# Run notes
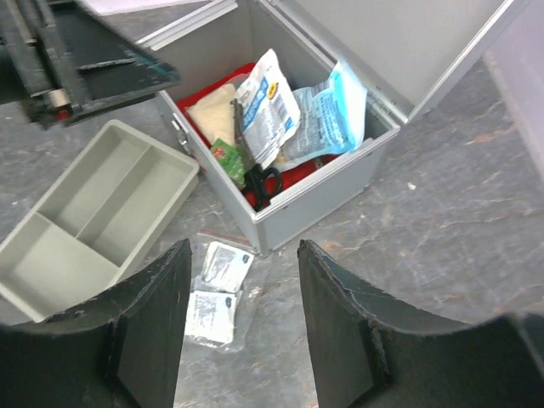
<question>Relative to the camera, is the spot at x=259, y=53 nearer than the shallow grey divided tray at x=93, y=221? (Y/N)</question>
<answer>N.</answer>
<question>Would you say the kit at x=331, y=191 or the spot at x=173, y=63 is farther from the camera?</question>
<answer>The spot at x=173, y=63.</answer>
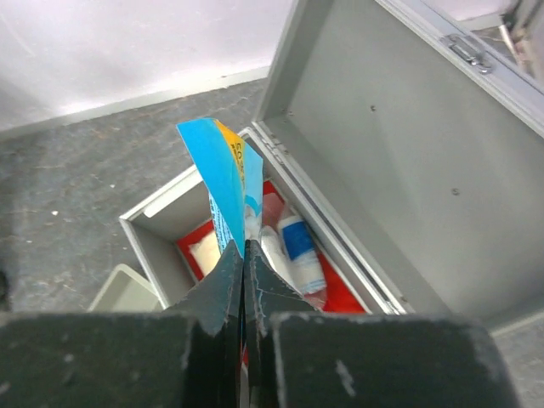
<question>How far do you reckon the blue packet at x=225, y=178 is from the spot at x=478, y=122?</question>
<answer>Roughly 175 mm.</answer>
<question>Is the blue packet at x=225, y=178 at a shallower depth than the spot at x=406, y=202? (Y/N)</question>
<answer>Y.</answer>
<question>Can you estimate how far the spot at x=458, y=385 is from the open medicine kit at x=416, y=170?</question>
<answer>Roughly 261 mm.</answer>
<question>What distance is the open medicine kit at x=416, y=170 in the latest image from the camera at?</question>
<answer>Roughly 273 mm.</answer>
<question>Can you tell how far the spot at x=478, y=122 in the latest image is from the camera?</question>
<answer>Roughly 226 mm.</answer>
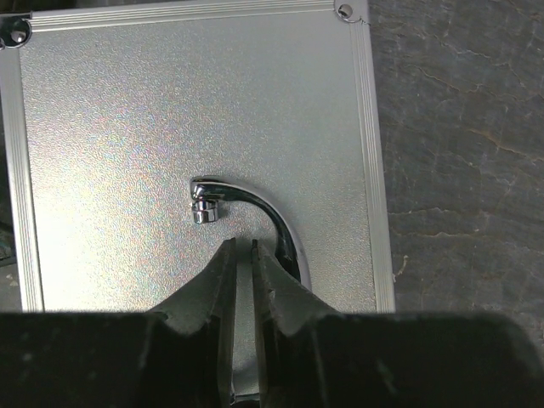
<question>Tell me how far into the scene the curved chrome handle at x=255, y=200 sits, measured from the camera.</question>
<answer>Roughly 150 mm.</answer>
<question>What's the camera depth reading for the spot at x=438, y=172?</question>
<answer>Roughly 332 mm.</answer>
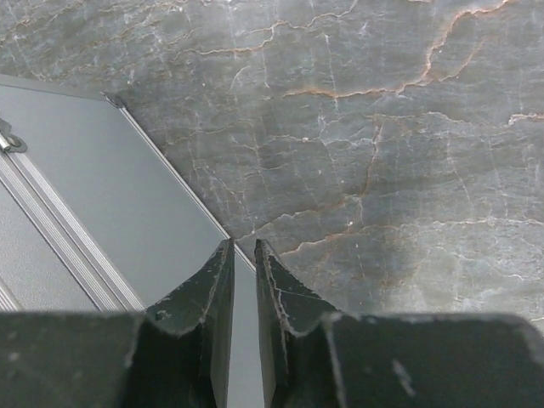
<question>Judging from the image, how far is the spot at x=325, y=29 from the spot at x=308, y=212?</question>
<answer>Roughly 109 mm.</answer>
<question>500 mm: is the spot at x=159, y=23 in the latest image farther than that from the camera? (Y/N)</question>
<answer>N.</answer>
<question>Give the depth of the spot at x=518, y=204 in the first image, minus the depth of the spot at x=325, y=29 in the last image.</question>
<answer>213 mm.</answer>
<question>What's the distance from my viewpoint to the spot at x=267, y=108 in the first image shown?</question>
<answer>Roughly 402 mm.</answer>
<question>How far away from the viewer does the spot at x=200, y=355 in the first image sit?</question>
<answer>Roughly 371 mm.</answer>
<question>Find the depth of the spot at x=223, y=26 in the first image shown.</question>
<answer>Roughly 435 mm.</answer>
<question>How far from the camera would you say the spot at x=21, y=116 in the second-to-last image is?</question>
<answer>Roughly 145 mm.</answer>
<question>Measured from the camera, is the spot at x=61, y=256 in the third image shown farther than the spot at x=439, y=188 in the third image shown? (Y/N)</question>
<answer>N.</answer>
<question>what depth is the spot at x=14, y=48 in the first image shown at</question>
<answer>Roughly 195 mm.</answer>
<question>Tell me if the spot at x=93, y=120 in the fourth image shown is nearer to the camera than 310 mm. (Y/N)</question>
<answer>Y.</answer>
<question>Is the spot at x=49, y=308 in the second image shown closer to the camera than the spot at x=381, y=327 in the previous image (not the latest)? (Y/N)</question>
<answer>N.</answer>
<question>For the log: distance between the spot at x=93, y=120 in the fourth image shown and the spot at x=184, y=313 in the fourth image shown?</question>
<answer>Roughly 185 mm.</answer>
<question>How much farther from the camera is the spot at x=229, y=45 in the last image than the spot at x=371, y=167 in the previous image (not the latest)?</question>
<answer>78 mm.</answer>
